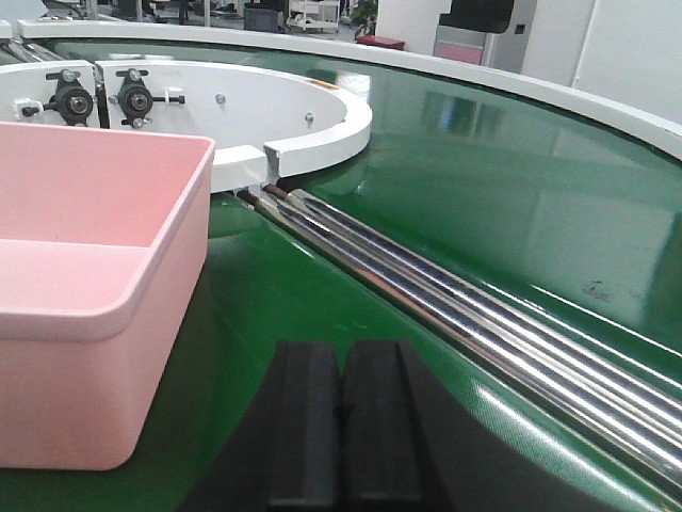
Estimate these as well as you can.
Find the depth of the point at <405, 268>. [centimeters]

47.0 cm

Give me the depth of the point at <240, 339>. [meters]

0.362 m

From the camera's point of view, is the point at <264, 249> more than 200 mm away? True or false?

True

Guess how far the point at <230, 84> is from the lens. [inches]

39.7 in

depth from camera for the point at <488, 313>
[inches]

16.6 in

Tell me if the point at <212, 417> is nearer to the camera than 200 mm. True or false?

False

